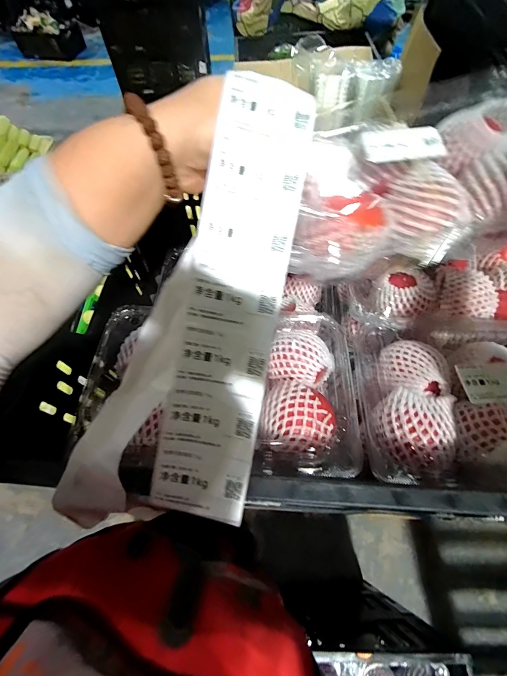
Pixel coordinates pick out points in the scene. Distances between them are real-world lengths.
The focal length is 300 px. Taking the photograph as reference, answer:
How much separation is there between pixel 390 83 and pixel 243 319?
1146 millimetres

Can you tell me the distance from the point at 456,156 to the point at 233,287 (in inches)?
10.44

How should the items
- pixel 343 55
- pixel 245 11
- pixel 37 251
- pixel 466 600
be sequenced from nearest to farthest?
pixel 37 251 < pixel 343 55 < pixel 466 600 < pixel 245 11

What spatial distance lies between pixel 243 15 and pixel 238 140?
1759 mm

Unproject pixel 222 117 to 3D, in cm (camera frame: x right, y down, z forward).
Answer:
(-2.0, -14.3, 19.7)

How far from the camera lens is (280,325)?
37.3 cm

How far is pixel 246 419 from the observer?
0.202 meters

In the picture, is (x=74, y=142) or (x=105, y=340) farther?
(x=105, y=340)

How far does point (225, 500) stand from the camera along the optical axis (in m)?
0.203

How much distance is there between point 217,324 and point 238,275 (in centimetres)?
3.6

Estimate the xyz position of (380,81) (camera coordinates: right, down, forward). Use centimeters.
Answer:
(38.3, -77.5, 92.1)

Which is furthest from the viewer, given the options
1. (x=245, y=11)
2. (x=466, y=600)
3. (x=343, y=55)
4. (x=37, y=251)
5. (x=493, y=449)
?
(x=245, y=11)

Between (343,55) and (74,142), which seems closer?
(74,142)

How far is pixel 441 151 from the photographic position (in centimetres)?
25.4

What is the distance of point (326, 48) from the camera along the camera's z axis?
1.038m

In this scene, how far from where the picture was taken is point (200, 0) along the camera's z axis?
71.91 inches

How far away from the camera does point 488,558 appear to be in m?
1.159

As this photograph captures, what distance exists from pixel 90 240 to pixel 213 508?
0.200m

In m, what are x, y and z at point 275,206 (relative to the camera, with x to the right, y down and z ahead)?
(0.015, -0.088, 0.204)

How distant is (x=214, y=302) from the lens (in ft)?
0.669

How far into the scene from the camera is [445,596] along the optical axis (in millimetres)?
1189

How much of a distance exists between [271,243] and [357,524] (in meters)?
1.389

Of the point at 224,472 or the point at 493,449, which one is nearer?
the point at 224,472
